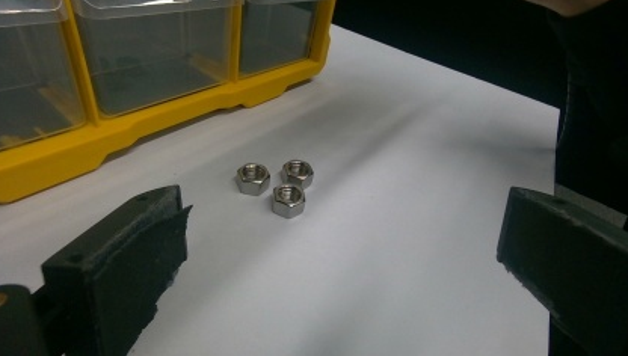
Question: Pixel (x=258, y=148) nearer to the lens than pixel (x=331, y=122)? Answer in JSON.
Answer: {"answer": true}

Question: Pixel (x=26, y=163) nearer to the lens than pixel (x=307, y=193)? Answer in JSON.
Answer: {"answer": true}

Question: Pixel (x=394, y=294) nearer to the lens than pixel (x=390, y=82)? Answer in JSON.
Answer: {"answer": true}

Question: What's the length of the vector from pixel (x=314, y=202) to pixel (x=394, y=294) (meters)? Answer in JSON.
Answer: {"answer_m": 0.082}

Question: Estimate, in the real 3D scene, the distance from pixel (x=258, y=148) to pixel (x=26, y=163). In meters, please. Answer in JSON.
Answer: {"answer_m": 0.146}

Question: what depth is pixel (x=314, y=202) at
In meters, please. Answer in JSON.
Answer: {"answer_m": 0.235}

